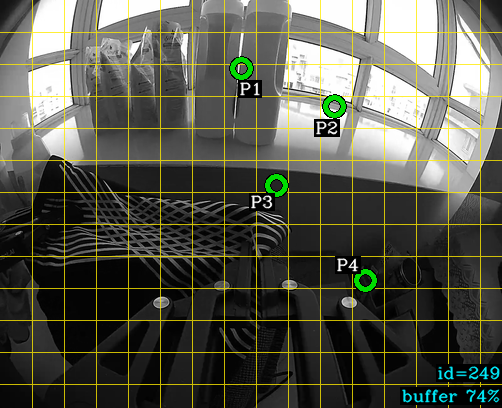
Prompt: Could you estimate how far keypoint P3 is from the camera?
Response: Depth: 0.254 m.

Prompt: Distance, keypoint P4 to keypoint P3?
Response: Somewhere around 0.287 m.

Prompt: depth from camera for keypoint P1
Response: Estimated at 0.235 m.

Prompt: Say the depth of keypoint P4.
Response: The camera is 0.325 m from keypoint P4.

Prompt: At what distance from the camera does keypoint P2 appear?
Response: Somewhere near 0.787 m.

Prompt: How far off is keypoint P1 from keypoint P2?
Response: It's about 0.730 m.

